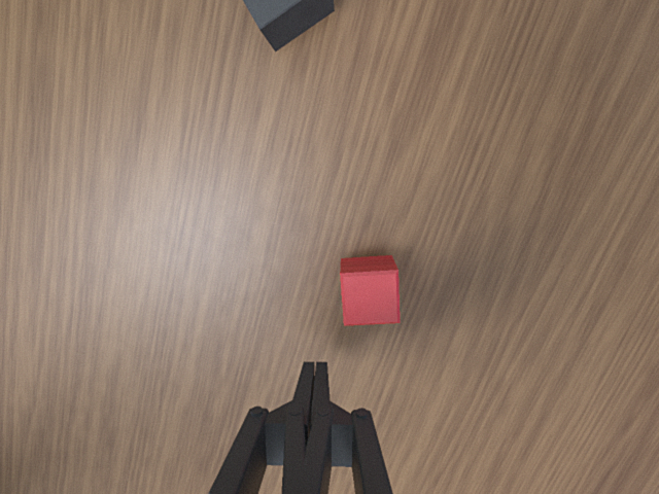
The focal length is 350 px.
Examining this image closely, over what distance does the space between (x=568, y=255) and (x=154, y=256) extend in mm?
224

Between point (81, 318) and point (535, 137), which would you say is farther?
point (81, 318)

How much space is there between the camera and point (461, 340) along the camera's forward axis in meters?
0.202

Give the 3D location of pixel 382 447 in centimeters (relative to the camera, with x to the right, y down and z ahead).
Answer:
(3.3, 12.6, 22.3)

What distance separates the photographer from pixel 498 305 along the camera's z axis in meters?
0.195

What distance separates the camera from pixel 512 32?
16.1 centimetres

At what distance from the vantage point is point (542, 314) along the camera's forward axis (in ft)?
0.642

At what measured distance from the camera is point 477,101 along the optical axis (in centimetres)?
16.9

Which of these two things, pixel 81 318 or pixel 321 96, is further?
pixel 81 318

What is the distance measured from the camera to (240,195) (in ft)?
0.610

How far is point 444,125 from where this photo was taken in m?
0.173

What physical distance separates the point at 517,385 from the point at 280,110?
0.203m

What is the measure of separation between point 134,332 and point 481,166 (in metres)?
0.215

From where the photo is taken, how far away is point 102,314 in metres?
0.208

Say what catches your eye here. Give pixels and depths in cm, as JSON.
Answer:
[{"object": "block", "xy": [370, 290], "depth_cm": 16.7}]

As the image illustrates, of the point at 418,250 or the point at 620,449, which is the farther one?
the point at 620,449

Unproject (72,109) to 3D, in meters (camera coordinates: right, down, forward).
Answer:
(-0.130, -0.069, 0.179)

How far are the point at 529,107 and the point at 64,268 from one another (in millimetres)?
261
